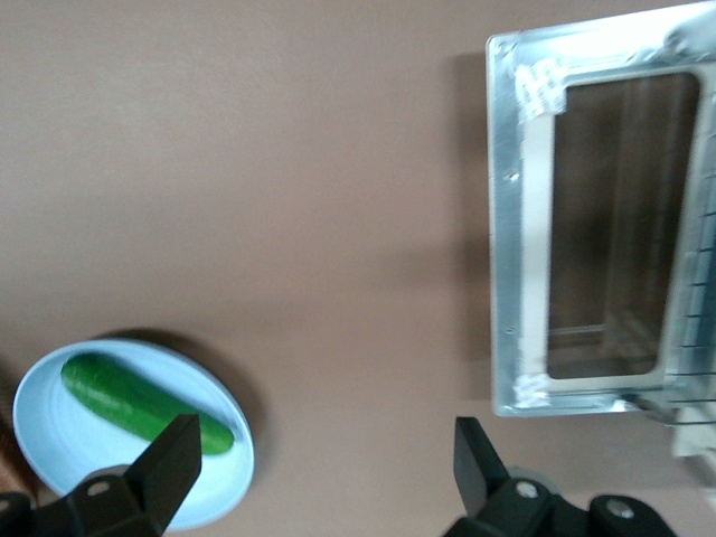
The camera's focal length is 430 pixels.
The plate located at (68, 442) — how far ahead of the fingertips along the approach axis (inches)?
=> 10.0
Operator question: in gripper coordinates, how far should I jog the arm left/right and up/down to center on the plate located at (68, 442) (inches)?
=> 11.3 to the left, 6.1 down
